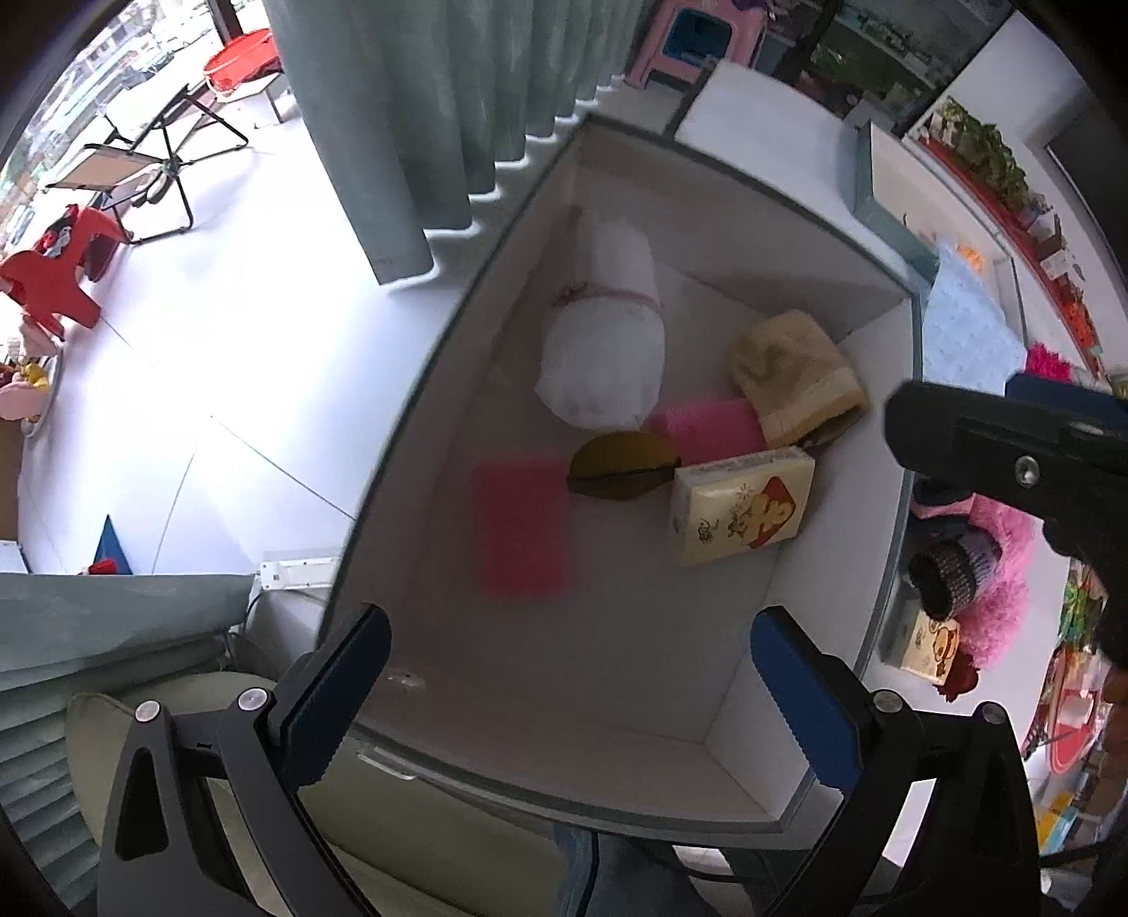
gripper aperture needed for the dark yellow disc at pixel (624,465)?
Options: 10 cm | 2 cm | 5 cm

5 cm

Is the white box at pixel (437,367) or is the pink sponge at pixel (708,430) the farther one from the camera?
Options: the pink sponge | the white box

the pink sponge

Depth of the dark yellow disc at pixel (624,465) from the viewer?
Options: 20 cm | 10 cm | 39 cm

20 cm

